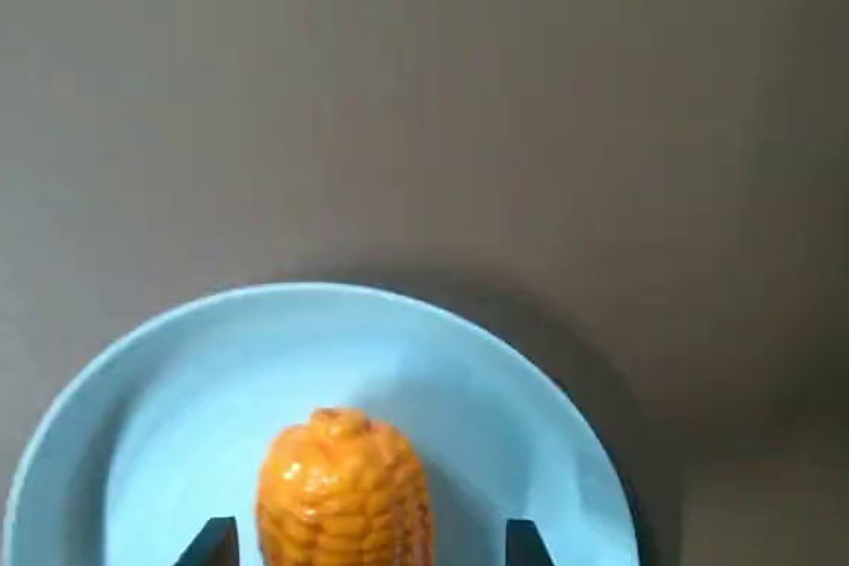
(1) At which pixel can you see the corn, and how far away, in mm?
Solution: column 344, row 540, 134 mm
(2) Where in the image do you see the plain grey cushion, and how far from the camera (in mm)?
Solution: no plain grey cushion in this image
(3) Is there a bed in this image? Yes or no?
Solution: no
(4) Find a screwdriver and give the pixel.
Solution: no screwdriver in this image
